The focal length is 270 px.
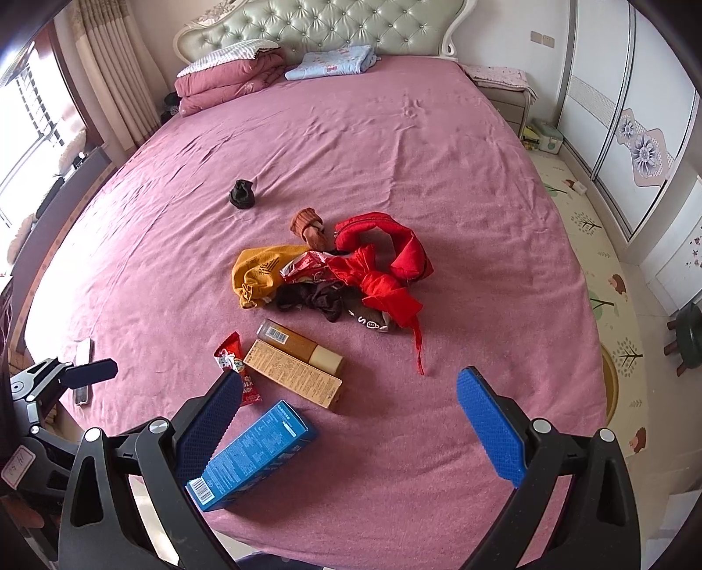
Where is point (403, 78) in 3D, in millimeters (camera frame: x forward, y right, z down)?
(927, 251, -995)

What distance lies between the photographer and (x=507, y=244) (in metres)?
0.391

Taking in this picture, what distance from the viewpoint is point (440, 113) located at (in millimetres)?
669

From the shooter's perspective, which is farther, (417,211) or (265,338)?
(417,211)

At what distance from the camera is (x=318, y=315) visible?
366 mm

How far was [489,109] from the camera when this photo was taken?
69.3cm

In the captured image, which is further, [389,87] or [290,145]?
[389,87]

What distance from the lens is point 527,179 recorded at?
0.481 m

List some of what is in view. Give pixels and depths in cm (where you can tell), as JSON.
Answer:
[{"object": "stool", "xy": [688, 333]}, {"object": "blue box", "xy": [252, 456], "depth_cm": 23.4}, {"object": "tan box", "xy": [291, 372], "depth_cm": 29.4}, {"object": "red candy wrapper", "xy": [232, 363]}]

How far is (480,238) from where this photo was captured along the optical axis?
401mm

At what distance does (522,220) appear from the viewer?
0.417m

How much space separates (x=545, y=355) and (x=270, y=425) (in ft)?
1.171

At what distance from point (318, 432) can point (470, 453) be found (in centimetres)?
17.8

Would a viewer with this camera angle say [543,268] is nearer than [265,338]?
No

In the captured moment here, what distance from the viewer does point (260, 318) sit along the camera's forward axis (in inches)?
14.88

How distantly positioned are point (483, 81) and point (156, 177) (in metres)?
1.775

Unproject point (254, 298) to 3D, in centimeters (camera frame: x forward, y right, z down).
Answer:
(34.9, -12.8, 0.6)

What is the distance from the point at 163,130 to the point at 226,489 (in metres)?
1.972
